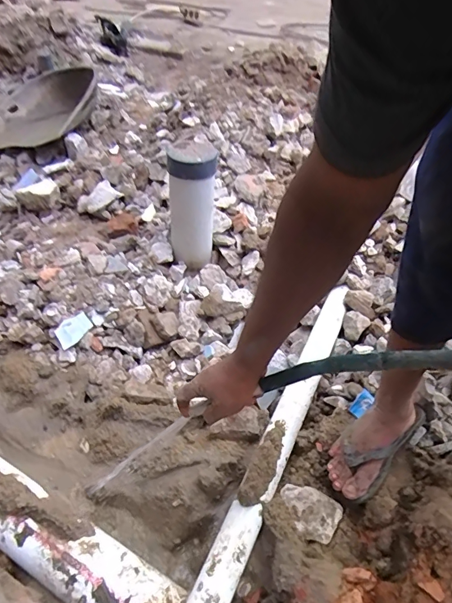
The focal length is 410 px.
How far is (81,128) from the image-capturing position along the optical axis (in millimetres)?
1493

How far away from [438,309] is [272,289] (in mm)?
297

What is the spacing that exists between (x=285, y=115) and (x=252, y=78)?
11.28 inches

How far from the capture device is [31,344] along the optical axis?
96.7 cm

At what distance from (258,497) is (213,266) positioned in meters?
0.61

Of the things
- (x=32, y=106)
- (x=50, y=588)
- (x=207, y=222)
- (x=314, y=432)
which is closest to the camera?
(x=50, y=588)

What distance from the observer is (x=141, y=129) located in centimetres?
156.5

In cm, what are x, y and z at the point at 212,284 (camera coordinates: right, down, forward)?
(-3.7, -4.7, 111.0)

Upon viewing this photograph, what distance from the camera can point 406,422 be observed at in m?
0.77

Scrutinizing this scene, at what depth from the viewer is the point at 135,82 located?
1.87 meters

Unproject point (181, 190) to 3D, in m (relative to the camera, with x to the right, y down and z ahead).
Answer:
(-0.118, -0.291, 1.071)

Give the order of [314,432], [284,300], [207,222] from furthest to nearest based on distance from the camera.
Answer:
[207,222] → [314,432] → [284,300]

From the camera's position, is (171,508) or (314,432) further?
(314,432)

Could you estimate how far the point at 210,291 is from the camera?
110.6cm

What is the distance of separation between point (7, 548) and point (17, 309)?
1.678 ft

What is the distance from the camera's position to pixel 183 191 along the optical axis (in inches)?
42.17

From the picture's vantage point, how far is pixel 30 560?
2.282 feet

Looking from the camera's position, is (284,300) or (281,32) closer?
(284,300)

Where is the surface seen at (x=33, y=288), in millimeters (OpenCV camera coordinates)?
(-479, -33, 1017)

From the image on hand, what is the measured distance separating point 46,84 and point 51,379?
1.24 metres

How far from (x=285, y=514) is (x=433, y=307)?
0.43 m

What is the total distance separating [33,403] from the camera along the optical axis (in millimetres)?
900
